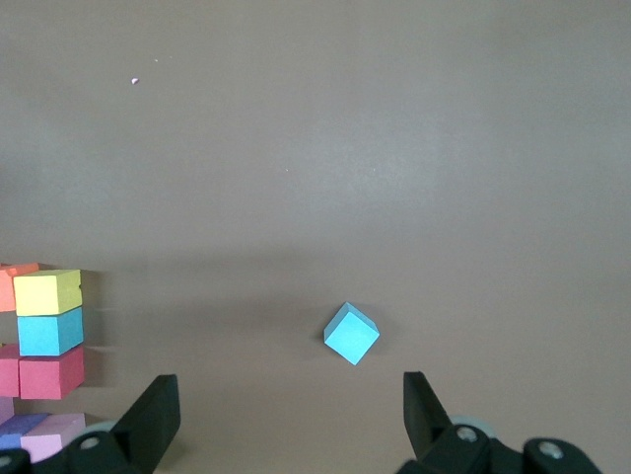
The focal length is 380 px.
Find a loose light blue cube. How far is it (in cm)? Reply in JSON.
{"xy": [351, 334], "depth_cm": 56.3}
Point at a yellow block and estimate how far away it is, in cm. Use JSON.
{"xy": [46, 291], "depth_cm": 55.3}
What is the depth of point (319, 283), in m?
0.617
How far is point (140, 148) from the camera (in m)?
0.595
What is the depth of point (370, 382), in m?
0.632
